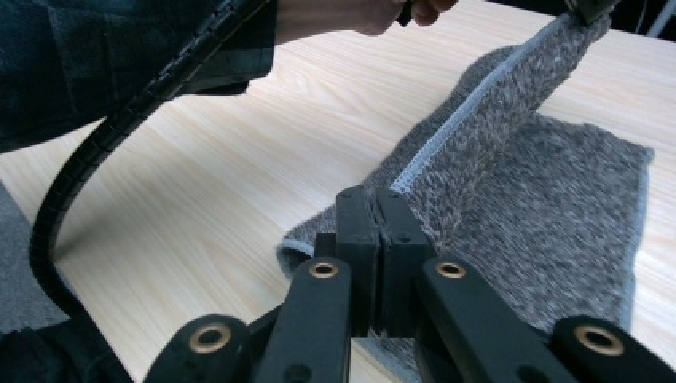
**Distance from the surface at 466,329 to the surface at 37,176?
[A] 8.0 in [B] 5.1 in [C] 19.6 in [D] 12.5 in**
[D] 12.5 in

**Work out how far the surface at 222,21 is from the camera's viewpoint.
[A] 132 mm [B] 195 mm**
[A] 132 mm

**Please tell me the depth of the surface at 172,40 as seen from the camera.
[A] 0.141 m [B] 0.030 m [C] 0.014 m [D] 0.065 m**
[A] 0.141 m

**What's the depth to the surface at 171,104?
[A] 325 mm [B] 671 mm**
[A] 325 mm

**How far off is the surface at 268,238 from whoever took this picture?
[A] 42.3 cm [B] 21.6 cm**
[B] 21.6 cm

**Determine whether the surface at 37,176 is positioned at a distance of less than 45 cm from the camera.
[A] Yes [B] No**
[A] Yes

